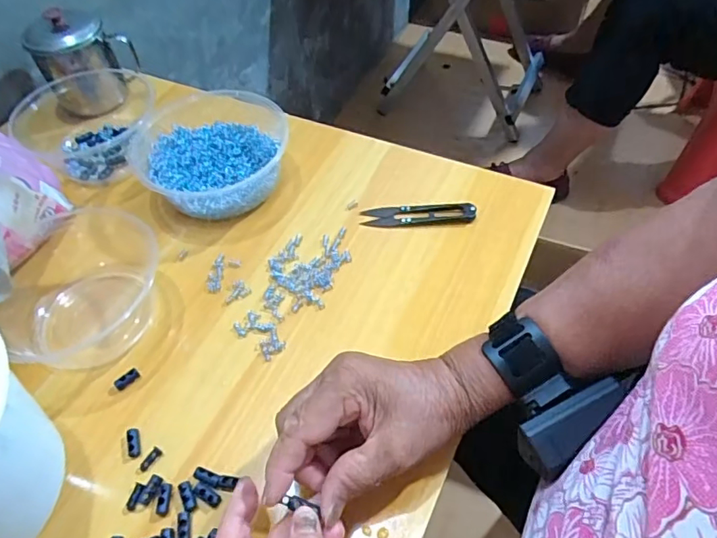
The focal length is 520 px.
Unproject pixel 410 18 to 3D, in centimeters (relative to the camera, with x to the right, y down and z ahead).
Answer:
(16.4, -79.9, 165.6)

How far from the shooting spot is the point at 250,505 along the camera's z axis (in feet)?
1.005

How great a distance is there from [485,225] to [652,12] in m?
0.627

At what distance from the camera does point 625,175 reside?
1.200 m

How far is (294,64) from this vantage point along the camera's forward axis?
110.3cm

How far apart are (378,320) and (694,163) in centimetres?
96.2

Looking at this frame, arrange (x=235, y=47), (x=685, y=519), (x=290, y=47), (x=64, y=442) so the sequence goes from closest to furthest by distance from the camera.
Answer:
1. (x=685, y=519)
2. (x=64, y=442)
3. (x=235, y=47)
4. (x=290, y=47)

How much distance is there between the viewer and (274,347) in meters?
0.406

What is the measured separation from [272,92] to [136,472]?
33.91 inches

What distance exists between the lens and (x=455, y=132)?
138.4 cm

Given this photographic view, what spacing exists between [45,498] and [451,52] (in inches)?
58.16

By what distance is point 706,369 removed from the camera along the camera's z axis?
19.5 cm

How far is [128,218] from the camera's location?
0.475 metres

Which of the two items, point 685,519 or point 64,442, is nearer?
point 685,519

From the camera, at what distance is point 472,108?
1.417 metres

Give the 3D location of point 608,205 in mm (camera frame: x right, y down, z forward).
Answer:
(556, -141, 1155)

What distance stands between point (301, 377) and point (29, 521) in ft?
0.615

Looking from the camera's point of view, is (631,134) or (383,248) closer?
(383,248)

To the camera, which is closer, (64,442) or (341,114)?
(64,442)

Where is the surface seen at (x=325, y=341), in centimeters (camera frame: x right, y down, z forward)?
(-2.6, 5.7, 40.5)

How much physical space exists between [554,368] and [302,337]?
18.8cm

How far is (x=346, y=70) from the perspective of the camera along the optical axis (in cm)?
128.0

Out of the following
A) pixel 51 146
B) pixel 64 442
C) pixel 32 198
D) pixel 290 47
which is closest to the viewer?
pixel 64 442
